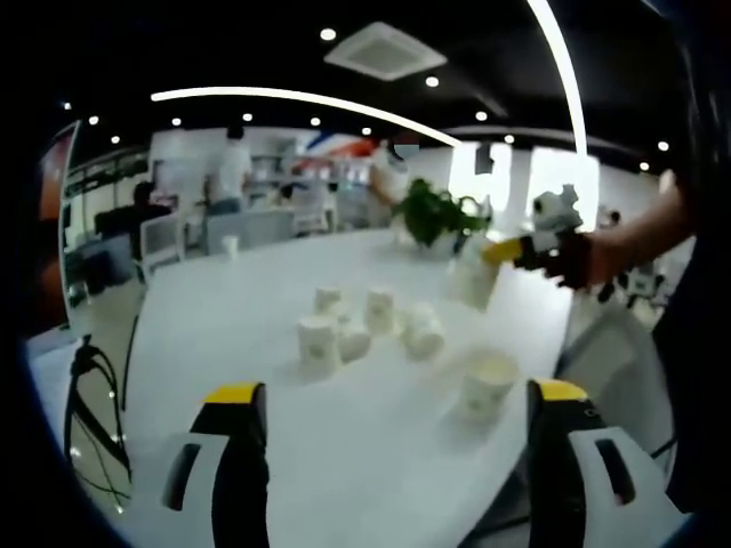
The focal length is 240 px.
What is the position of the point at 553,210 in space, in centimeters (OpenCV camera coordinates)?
(22.9, -9.9, 27.9)

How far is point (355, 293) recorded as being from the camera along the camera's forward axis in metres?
0.618

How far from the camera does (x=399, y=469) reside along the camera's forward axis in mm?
203

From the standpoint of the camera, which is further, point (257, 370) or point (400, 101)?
point (400, 101)

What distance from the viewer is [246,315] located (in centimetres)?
46.2

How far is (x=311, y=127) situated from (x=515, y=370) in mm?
5750

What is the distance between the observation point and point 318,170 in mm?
4796

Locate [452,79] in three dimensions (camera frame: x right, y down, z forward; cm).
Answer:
(89.8, -294.8, 256.9)

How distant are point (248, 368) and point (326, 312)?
170mm

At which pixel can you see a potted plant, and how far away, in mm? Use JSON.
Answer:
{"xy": [434, 216], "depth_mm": 873}

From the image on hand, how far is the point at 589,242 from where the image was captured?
236 millimetres

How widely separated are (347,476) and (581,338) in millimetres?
478

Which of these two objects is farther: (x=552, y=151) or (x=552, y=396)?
(x=552, y=151)

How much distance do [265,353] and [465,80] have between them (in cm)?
392.6

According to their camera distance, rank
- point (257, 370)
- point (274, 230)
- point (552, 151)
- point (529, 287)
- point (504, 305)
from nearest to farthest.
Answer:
point (257, 370), point (504, 305), point (529, 287), point (274, 230), point (552, 151)

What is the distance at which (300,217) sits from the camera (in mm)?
2842

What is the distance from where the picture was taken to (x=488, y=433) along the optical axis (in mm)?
247

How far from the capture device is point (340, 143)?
4945mm
